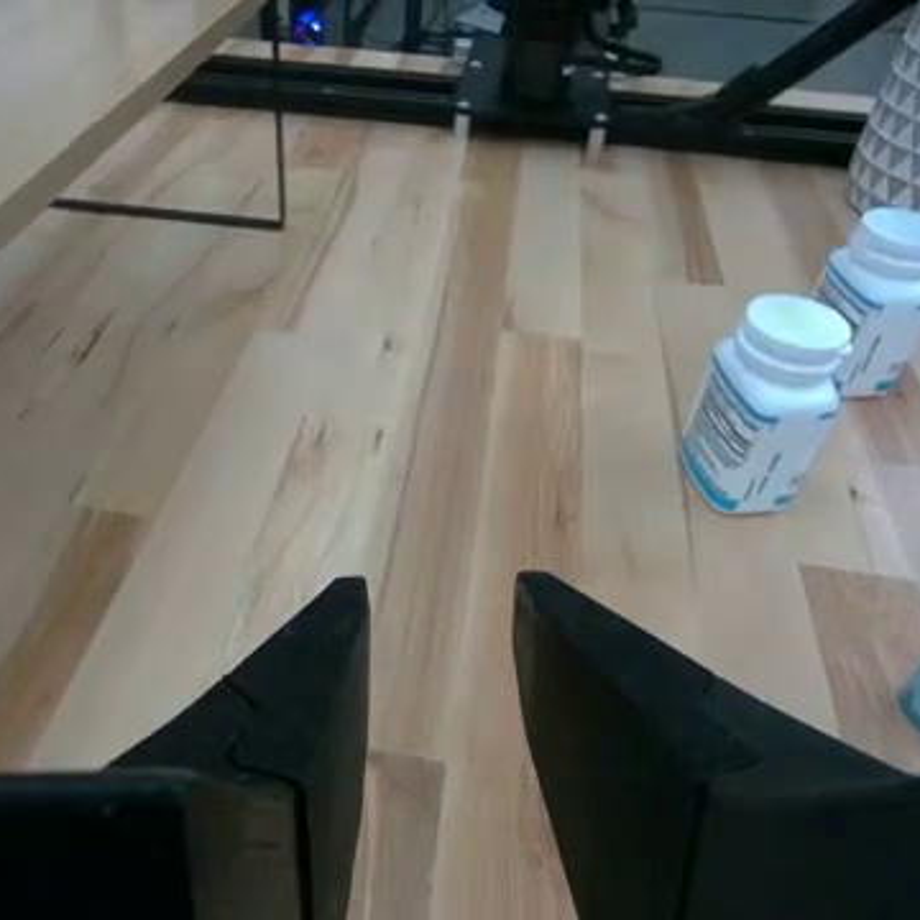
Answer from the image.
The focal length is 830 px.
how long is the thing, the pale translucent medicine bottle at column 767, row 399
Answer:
About 3.6 in.
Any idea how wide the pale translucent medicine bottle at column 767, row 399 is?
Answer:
Looks like 2.0 in.
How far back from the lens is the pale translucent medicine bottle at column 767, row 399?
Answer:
Its depth is about 12.6 in.
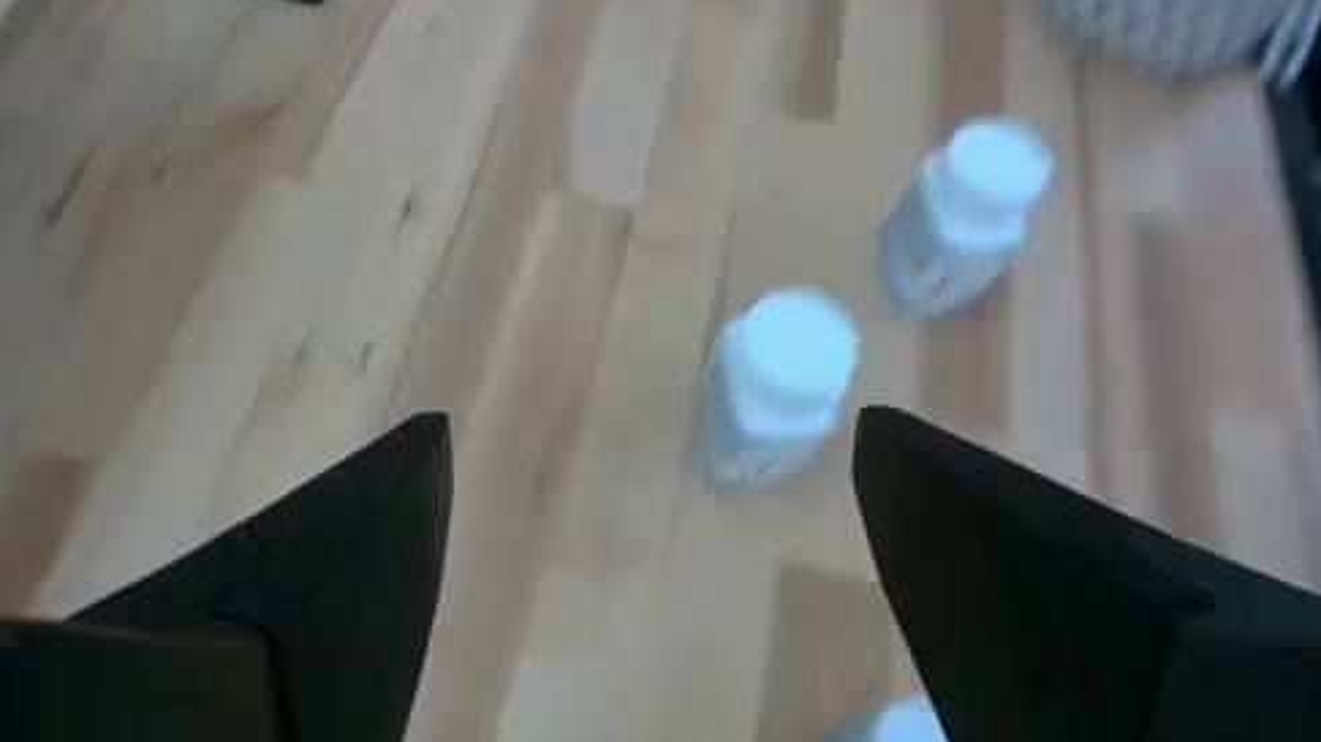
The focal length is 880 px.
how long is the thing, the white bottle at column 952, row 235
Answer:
About 3.7 in.
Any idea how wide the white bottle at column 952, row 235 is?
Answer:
Looks like 1.9 in.
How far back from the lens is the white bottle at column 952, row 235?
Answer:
Its depth is about 13.8 in.
